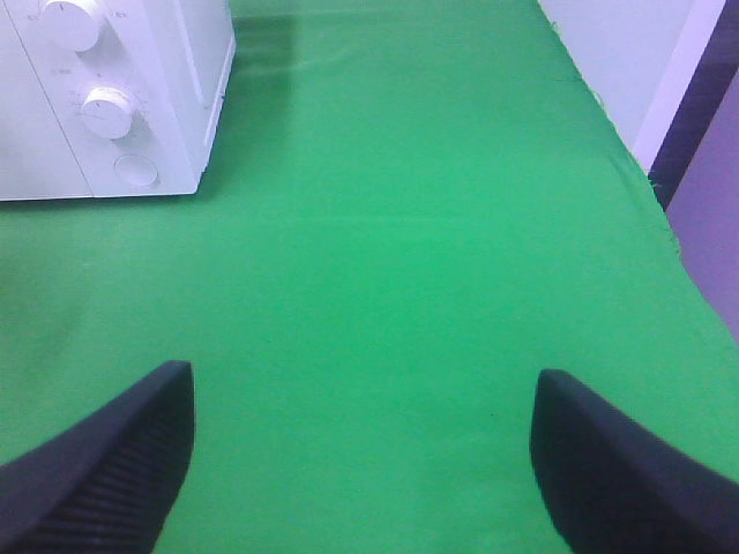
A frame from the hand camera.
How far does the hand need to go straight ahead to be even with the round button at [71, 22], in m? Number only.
0.325

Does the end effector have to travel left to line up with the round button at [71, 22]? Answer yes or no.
yes

